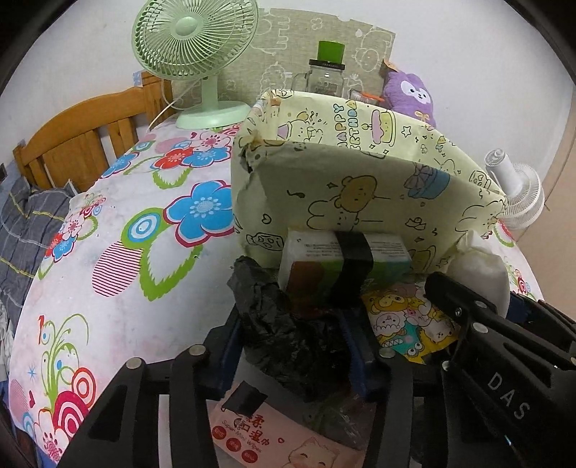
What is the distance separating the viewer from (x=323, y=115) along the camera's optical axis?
0.649 ft

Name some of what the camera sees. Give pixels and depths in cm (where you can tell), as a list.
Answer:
- green desk fan (194, 54)
- cartoon packet (407, 320): 10.7 cm
- black band (346, 259)
- pale yellow cartoon-print box (360, 173): 9.4 cm
- crumpled black plastic bag (284, 324): 9.7 cm
- pink wipes pack (274, 443)

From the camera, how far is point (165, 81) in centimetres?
36.2

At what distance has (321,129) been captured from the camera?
210 millimetres

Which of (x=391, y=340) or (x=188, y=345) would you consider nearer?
(x=391, y=340)

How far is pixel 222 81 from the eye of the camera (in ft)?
1.38

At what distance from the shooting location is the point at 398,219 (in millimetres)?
118

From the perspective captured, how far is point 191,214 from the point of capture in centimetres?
19.9

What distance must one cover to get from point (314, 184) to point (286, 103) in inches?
5.98

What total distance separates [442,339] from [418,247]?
0.230ft

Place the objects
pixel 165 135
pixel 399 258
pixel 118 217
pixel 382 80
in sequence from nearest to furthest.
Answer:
1. pixel 399 258
2. pixel 118 217
3. pixel 165 135
4. pixel 382 80

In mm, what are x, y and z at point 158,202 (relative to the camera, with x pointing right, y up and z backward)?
(-143, 53, -207)

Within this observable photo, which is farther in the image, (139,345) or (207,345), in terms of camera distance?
(139,345)

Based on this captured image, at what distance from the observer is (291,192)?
101mm

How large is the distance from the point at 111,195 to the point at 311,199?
0.892 ft

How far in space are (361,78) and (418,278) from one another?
0.54m

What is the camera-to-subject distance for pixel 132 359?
6.3cm

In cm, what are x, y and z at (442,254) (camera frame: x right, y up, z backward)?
(12.0, -0.2, -14.4)
